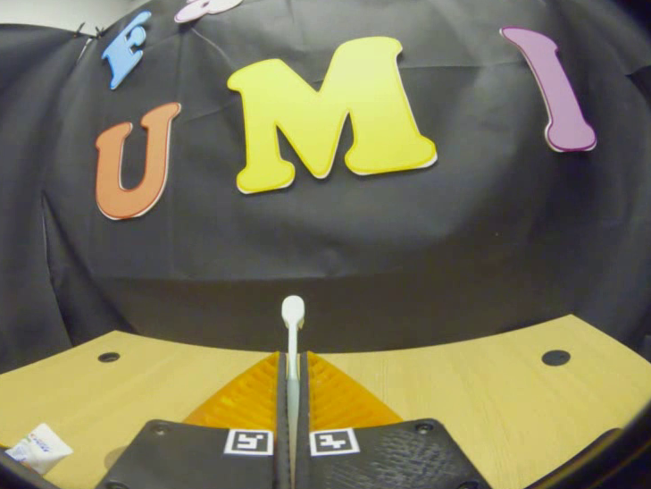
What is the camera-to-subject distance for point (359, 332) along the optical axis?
1.609 ft

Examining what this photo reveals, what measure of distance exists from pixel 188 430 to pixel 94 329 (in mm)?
900

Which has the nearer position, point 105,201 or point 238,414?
point 238,414

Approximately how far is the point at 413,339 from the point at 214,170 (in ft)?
1.731

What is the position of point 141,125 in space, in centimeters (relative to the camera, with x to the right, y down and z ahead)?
(-45.7, -34.1, 55.1)

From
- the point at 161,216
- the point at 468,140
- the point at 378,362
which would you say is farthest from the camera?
the point at 161,216

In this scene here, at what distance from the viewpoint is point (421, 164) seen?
1.395 ft

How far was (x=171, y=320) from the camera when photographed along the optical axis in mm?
557

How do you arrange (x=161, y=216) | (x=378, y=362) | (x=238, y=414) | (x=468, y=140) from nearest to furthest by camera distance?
(x=238, y=414) < (x=468, y=140) < (x=378, y=362) < (x=161, y=216)

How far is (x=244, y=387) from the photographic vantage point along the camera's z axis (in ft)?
0.342

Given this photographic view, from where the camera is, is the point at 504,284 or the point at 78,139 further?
the point at 78,139

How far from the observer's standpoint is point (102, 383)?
1.146ft

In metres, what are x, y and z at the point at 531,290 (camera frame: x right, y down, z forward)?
(0.386, 0.101, 0.420)

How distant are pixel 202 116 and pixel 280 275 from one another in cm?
42.0

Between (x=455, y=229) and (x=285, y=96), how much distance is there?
1.326 ft

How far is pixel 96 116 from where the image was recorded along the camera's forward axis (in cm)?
58.3

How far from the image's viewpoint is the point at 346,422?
81 mm

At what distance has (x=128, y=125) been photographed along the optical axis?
1.838ft

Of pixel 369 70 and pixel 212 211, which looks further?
pixel 212 211

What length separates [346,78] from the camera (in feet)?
1.437

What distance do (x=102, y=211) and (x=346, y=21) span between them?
79.3cm

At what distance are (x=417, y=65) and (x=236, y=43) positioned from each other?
418mm

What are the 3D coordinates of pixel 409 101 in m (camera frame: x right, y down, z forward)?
(0.152, -0.272, 0.417)
